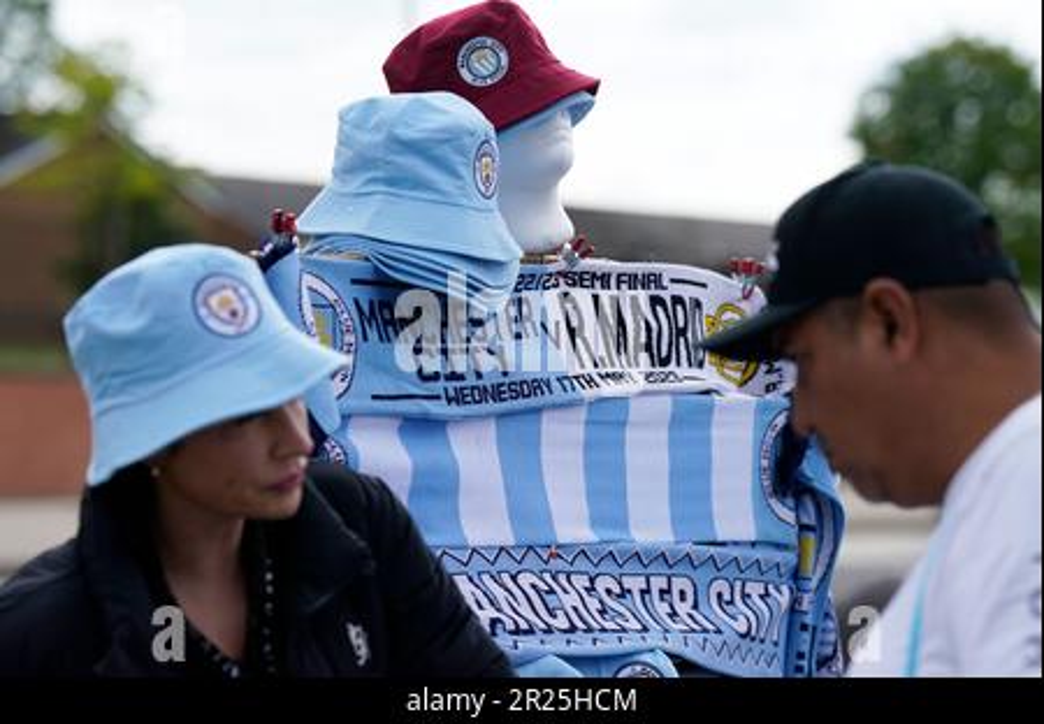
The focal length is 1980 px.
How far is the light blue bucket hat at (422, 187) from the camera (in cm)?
331.8
